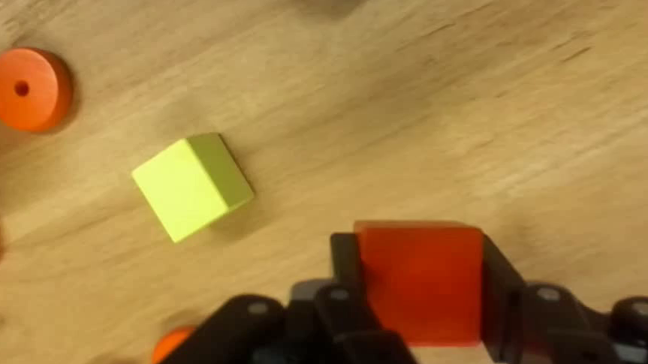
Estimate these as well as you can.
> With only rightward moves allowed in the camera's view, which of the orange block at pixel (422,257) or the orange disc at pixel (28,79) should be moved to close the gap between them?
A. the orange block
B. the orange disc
B
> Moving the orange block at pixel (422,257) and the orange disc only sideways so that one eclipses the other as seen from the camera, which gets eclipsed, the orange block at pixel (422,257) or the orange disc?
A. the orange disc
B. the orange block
A
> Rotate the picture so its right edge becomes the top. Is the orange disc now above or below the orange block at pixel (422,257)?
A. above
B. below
B
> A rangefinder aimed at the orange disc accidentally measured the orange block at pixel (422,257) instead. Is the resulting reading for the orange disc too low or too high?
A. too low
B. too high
A
